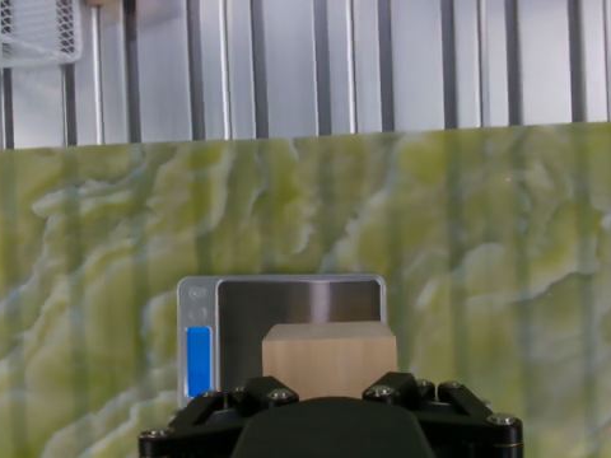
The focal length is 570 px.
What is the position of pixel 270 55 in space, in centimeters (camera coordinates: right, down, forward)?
(-2.2, -11.0, 36.6)

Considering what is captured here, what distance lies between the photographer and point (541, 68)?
1.174 ft

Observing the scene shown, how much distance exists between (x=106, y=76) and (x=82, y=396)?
0.660 feet

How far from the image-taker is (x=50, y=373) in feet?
1.212

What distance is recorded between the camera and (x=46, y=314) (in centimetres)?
37.0

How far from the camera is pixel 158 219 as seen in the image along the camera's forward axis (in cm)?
36.7

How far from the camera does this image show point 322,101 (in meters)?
0.365

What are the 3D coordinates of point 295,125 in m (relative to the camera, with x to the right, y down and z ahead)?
(-0.006, -0.066, 0.365)

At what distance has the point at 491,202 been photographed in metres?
0.357

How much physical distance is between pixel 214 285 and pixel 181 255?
1.28 inches

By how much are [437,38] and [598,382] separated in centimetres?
23.9

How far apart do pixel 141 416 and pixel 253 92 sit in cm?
21.6

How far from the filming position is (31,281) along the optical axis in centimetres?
37.0

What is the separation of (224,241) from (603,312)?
243 mm

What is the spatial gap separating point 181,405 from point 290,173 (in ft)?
0.516

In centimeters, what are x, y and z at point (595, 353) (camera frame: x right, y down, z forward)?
(18.2, 7.8, 35.4)

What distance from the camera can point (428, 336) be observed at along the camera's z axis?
1.177ft

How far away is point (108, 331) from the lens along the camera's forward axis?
1.207ft
